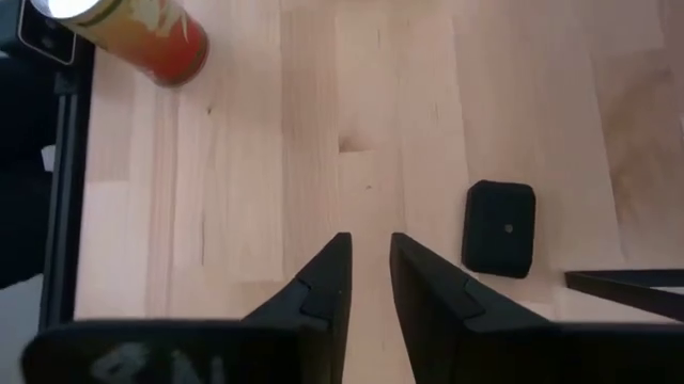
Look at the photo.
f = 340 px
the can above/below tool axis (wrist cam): up: 7.9 centimeters
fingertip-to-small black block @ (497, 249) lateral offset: right: 9.1 centimeters
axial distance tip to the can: 17.2 centimeters
